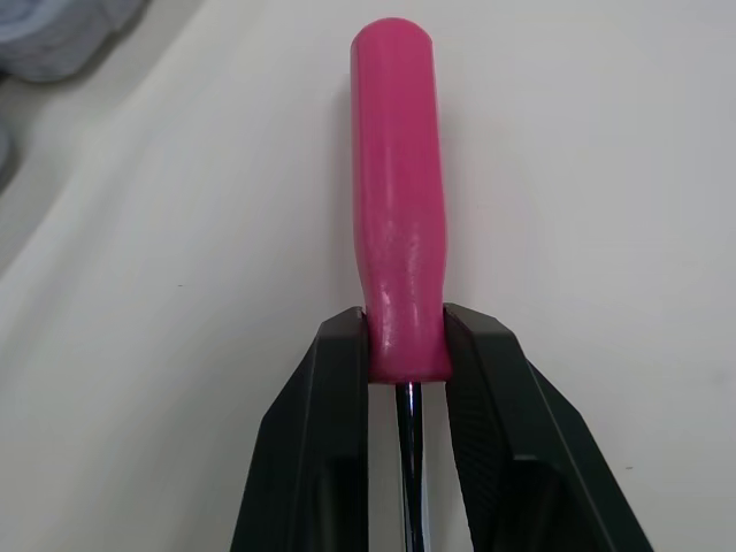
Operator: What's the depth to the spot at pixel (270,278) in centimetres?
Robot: 11.2cm
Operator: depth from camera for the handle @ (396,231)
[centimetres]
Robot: 9.5cm
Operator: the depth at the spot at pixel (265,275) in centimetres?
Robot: 11.2cm
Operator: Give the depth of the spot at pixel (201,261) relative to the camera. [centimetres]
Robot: 11.3cm
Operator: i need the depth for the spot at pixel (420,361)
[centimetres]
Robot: 8.8cm
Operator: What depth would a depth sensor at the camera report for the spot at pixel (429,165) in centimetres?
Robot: 10.0cm
